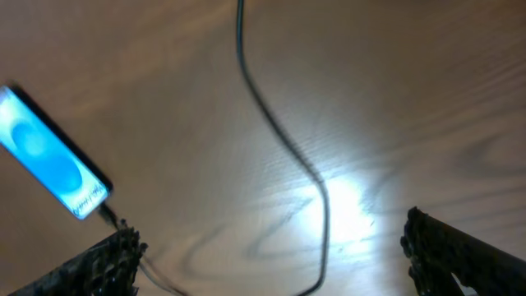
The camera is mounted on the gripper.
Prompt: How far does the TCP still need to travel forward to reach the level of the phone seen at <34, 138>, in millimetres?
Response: 209

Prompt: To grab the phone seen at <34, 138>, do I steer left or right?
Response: left

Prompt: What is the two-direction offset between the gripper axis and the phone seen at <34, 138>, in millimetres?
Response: 265 left, 47 down

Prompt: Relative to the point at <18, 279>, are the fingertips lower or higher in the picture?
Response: higher

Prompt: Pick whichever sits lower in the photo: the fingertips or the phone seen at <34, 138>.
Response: the fingertips

